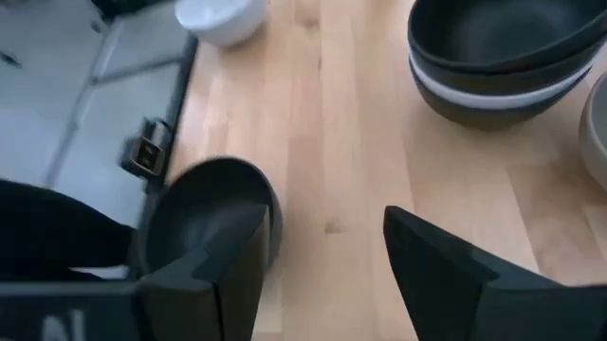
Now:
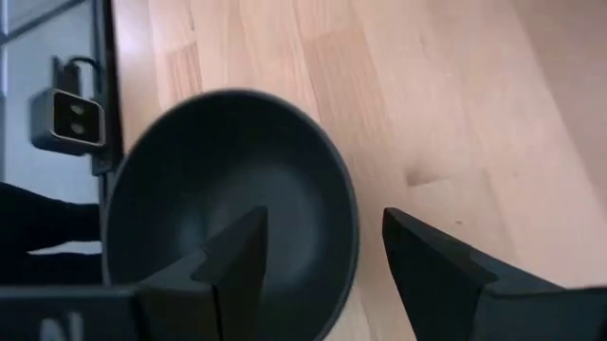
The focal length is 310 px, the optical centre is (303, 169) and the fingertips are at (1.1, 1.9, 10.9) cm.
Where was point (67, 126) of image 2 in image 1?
[142, 159]
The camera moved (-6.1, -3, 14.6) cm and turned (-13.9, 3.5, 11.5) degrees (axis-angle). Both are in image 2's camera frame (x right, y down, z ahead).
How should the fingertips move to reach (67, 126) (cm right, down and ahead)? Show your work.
Match in image 1: (142, 159)
Lens distortion: small
With the camera's turn undone = (142, 159) rotated by (13.9, -3.5, -11.5) degrees = (106, 117)
Parallax in x = 106 - 67 = 39 px
Pixels from centre = 106 - 303 = -197 px
Depth = (focal length * move right - pixels from centre * move ahead) / parallax = (310 * (-6.1) - (-197) * 14.6) / 39 = (-1891 - (-2876.2)) / 39 = 985.2 / 39 = 25.3 cm
Right of the camera ≈ -19.5 cm
Down from the camera ≈ -3.5 cm
From the fingertips = (right, down, depth) - fingertips = (-19.5, -3.5, 25.3) - (1.1, 1.9, 10.9) = (-20.6, -5.4, 14.4) cm
If I closed now, would that point be between the fingertips? no
